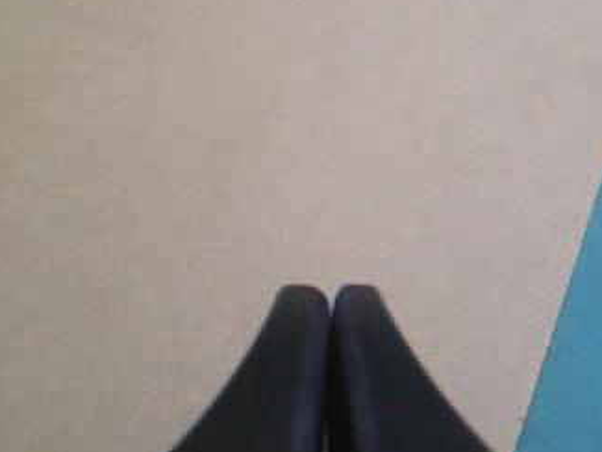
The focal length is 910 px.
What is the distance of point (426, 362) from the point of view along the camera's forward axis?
0.891 feet

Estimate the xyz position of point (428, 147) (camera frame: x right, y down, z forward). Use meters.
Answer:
(0.041, -0.025, 0.291)

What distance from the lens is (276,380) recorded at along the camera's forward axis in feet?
0.31

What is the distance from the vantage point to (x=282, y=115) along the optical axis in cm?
29.4

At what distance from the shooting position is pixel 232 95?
0.29m

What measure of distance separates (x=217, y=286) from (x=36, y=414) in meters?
0.06

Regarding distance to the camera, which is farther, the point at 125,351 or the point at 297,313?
the point at 125,351

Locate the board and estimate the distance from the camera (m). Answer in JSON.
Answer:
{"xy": [193, 43], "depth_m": 0.301}

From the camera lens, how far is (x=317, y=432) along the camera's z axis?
0.09 m

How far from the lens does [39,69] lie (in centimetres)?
29.7

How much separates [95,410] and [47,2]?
0.442ft

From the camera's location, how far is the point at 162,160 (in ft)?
0.94

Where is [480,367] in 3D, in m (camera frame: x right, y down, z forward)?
(0.052, 0.040, 0.271)

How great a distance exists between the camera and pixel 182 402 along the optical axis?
267 millimetres

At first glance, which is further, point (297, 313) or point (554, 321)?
point (554, 321)

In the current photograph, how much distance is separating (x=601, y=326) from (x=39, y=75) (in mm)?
192

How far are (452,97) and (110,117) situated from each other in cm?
11.1
